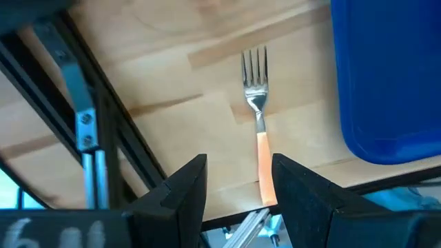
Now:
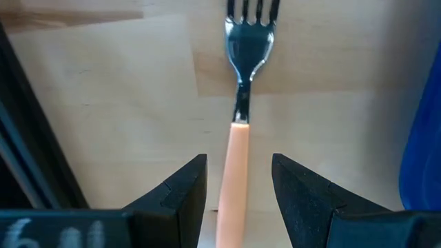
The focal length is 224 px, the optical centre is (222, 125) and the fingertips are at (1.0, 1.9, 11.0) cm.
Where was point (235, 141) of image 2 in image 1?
[260, 142]
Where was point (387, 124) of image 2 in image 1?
[333, 113]
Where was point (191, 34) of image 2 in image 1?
[228, 97]
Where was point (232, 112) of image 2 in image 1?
[256, 128]
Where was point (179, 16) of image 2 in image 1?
[221, 91]
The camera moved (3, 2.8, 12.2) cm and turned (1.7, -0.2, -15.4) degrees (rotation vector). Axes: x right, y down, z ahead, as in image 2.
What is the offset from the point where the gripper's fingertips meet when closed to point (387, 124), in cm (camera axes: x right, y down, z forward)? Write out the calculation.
In image 1: (333, 113)
Lens distortion: small
With the camera's turn undone = (333, 113) rotated by (-1.7, 0.2, 15.4) degrees = (332, 150)
Parallax in x = 332 - 387 = -55 px
Pixels from centre = 332 - 222 = 110 px
Depth = (focal length * move right - pixels from centre * move ahead) / parallax = (224 * 3 - 110 * 12.2) / (-55) = (672 - 1342) / (-55) = -670 / (-55) = 12.2 cm
Right of the camera ~ 9.2 cm
Down from the camera ~ -0.1 cm
Offset = (right, down, depth) - fingertips = (9.2, -0.1, 12.2) - (1.0, 1.9, 11.0) = (8.2, -2.0, 1.2) cm
Is that point where the fingertips would close? no
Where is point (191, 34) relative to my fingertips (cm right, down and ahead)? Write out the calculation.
In image 1: (228, 97)
Lens distortion: small
With the camera's turn undone = (228, 97) rotated by (-1.7, 0.2, 15.4) degrees = (235, 106)
Parallax in y = 106 - 34 = 72 px
Pixels from centre = 106 - 125 = -19 px
Depth = (focal length * move down - pixels from centre * move ahead) / parallax = (224 * 2.8 - (-19) * 12.2) / 72 = (627.2 - (-231.8)) / 72 = 859 / 72 = 11.9 cm
Right of the camera = (x - centre x) * depth / focal length = (191 - 222) * 11.9 / 224 = -1.6 cm
Down from the camera = (y - centre y) * depth / focal length = (34 - 125) * 11.9 / 224 = -4.8 cm
Offset = (right, down, depth) - fingertips = (-1.6, -4.8, 11.9) - (1.0, 1.9, 11.0) = (-2.6, -6.7, 0.9) cm
Is that point where the fingertips would close? no
